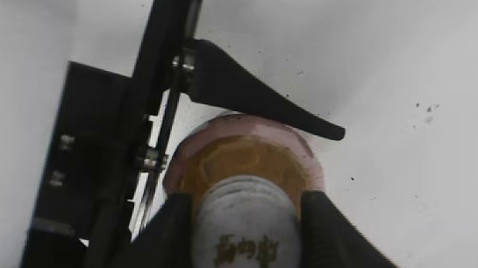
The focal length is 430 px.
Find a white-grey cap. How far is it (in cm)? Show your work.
Position in the image: (246, 232)
Edges: (193, 239), (300, 239)
Span in the image = 300 − 193 = 107 px
Real span ≈ 2.8 cm
Depth = focal length × real span ÷ span in the image = 430 × 2.8 ÷ 107 = 11.3 cm
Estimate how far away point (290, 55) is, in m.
0.317
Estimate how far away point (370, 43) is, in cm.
31.7
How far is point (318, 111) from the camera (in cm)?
32.3
